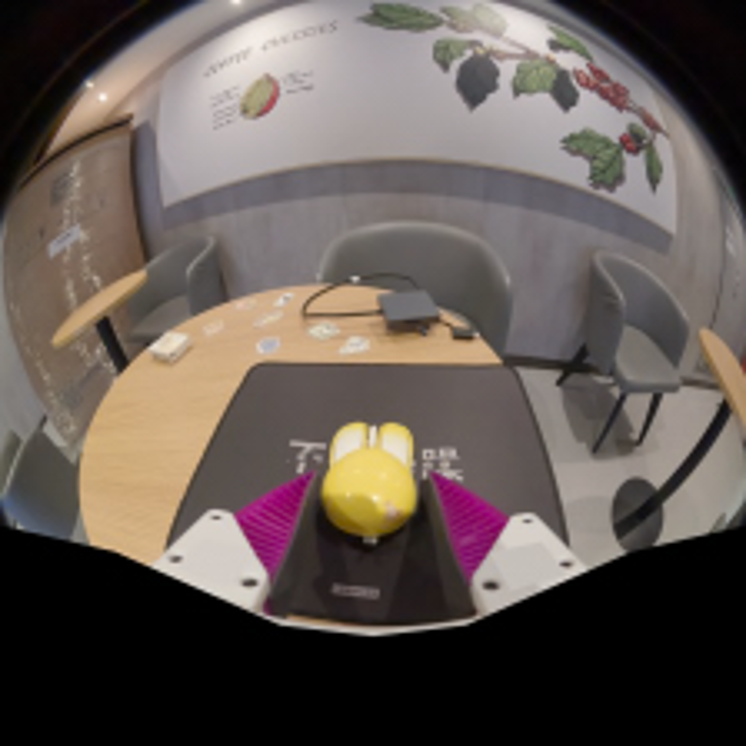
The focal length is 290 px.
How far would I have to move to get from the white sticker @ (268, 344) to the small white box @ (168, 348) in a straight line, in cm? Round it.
roughly 16 cm
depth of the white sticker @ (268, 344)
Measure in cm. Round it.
roughly 37 cm
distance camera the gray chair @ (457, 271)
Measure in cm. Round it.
roughly 99 cm
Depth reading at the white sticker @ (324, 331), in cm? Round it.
roughly 38 cm
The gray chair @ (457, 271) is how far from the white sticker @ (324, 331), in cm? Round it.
roughly 78 cm
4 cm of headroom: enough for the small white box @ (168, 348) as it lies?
yes
